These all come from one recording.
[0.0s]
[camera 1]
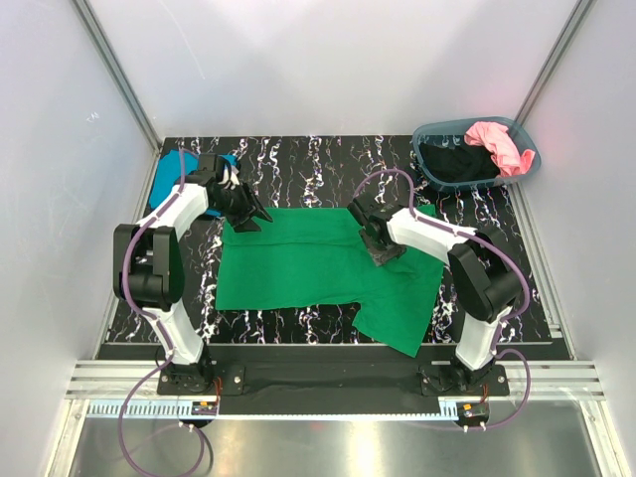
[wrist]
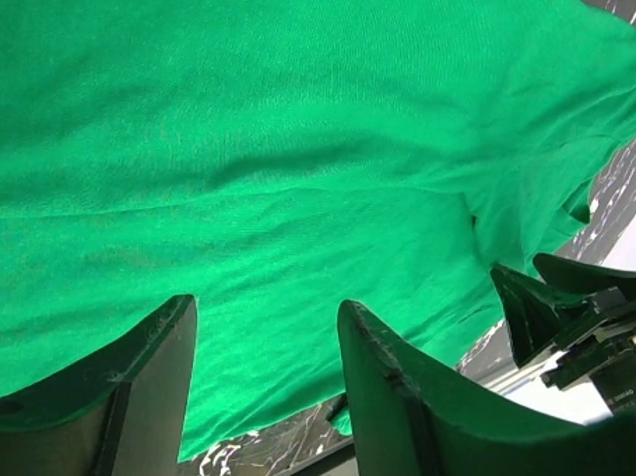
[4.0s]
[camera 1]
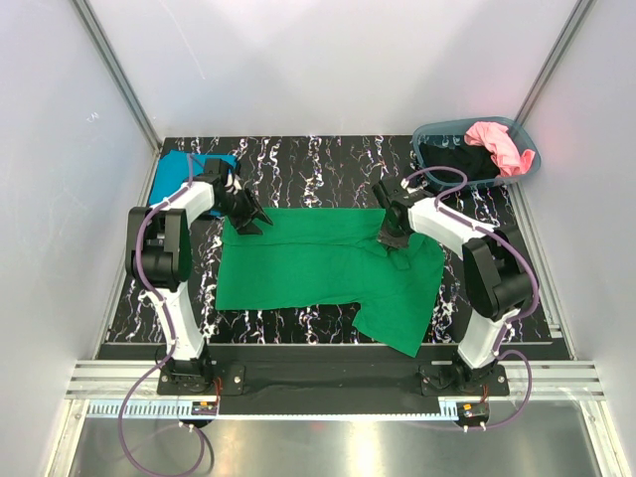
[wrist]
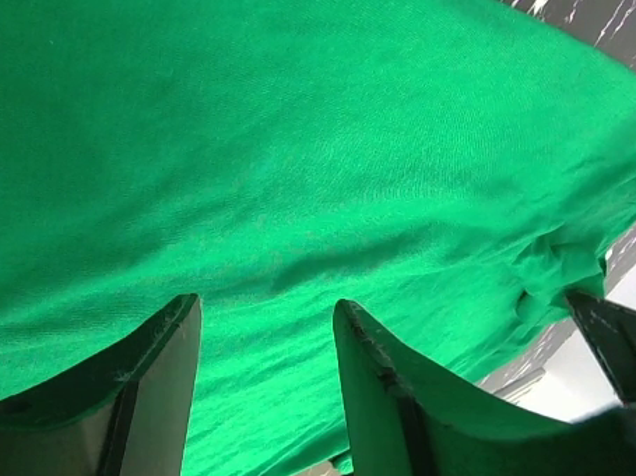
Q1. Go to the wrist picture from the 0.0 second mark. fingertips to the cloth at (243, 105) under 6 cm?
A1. no

